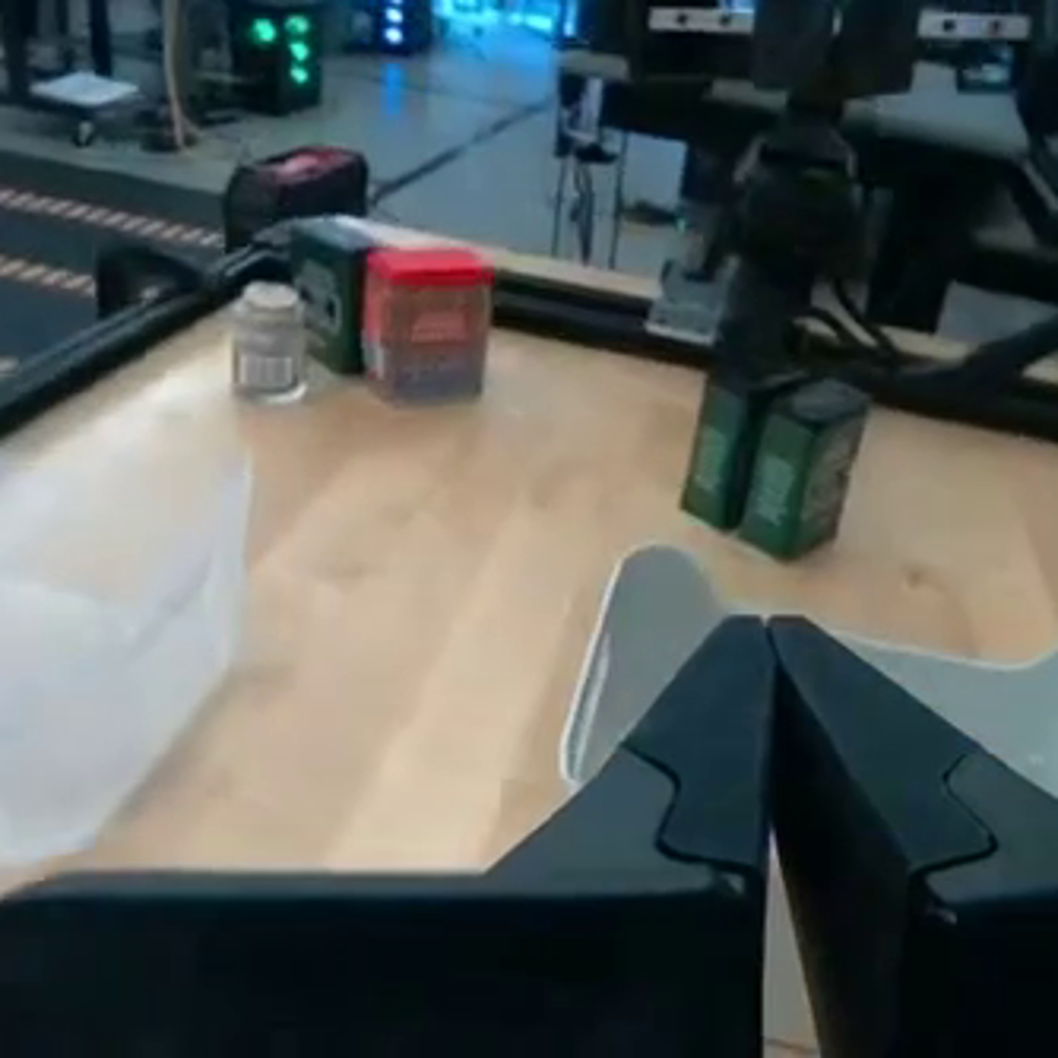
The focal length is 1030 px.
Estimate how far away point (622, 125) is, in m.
1.03
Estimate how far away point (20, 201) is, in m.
3.14
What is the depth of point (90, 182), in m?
3.39
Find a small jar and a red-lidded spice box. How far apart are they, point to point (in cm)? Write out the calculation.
Small jar: at (267, 318), depth ≈ 55.8 cm
Red-lidded spice box: at (422, 283), depth ≈ 57.4 cm
Offset in the image plane ≈ 8.4 cm
Depth offset = 57.4 - 55.8 = 1.6 cm
Straight-line distance = √(offset in the image plane² + depth offset²) = √(8.4² + 1.6²) = 8.6 cm
